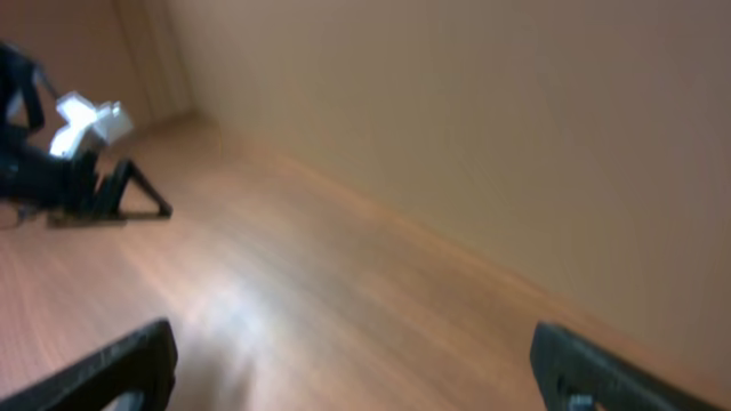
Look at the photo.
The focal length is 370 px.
Which one's nearer, the spot at (478, 228) or the spot at (266, 379)? -> The spot at (266, 379).
Is the spot at (420, 218) at a shallower depth than the spot at (406, 66)? Return a boolean. -> False
What's the camera depth reading for the spot at (247, 58), in centimeters? -> Approximately 75.0 cm.
